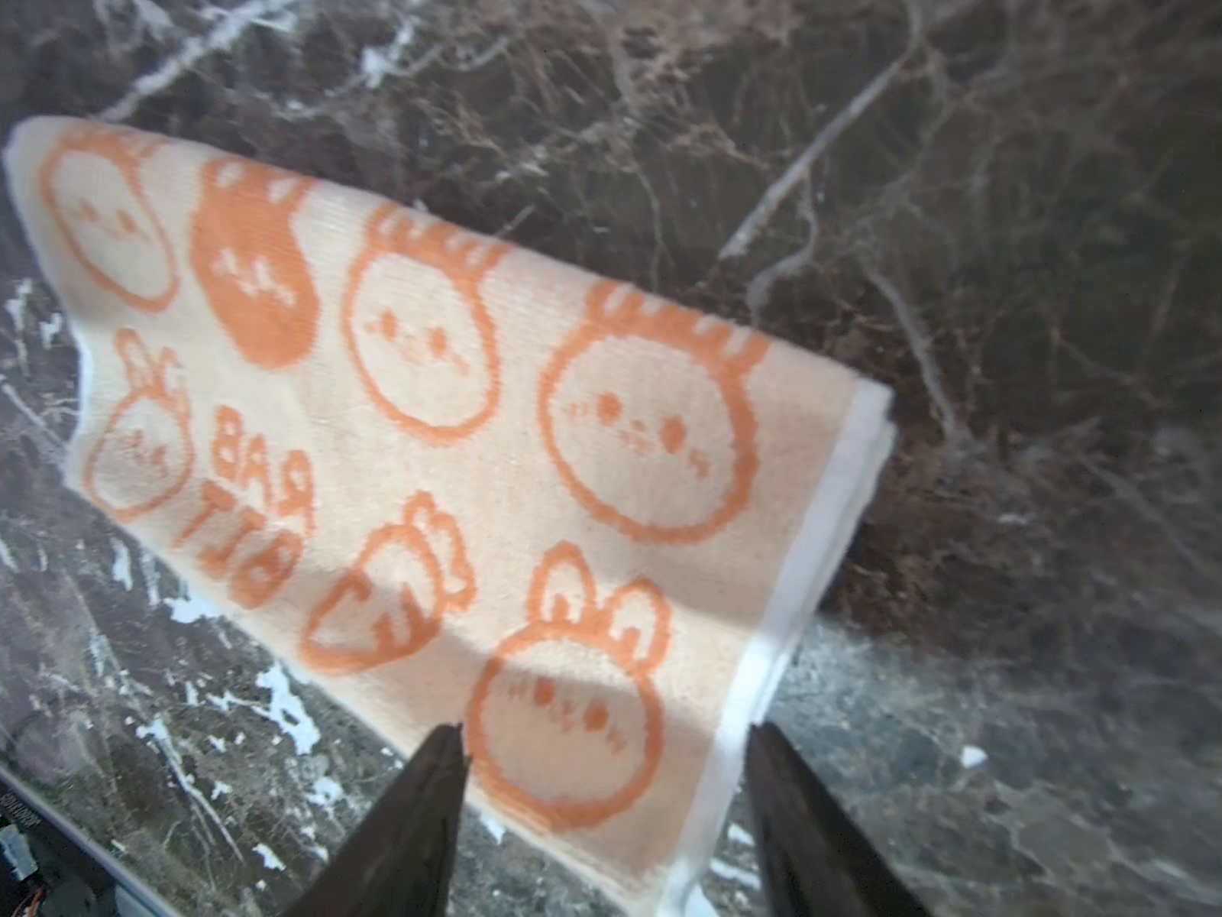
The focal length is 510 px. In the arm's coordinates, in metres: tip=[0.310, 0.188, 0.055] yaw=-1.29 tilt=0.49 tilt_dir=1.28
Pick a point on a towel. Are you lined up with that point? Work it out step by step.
Towel: pixel (428, 436)
Going straight down, the gripper lands at: (644, 668)
Gap right in the image ≈ -0.059 m
Gap up in the image ≈ 0.046 m
Image right, in the arm's axes = (cos(yaw), sin(yaw)) = (cos(-1.29), sin(-1.29)) = (0.277, -0.961)
Image up, in the arm's axes = (-sin(yaw), cos(yaw)) = (0.961, 0.277)
Move = gap right × image right + gap up × image up = -0.059 × (0.277, -0.961) + 0.046 × (0.961, 0.277) = (0.028, 0.069) m
Target = tip + move = (0.310, 0.188) + (0.028, 0.069) = (0.338, 0.257) m
Length of the move = √(0.028² + 0.069²) = 0.074 m
Lined up (within 0.02 m)? 0.074 ≥ 0.02, so no
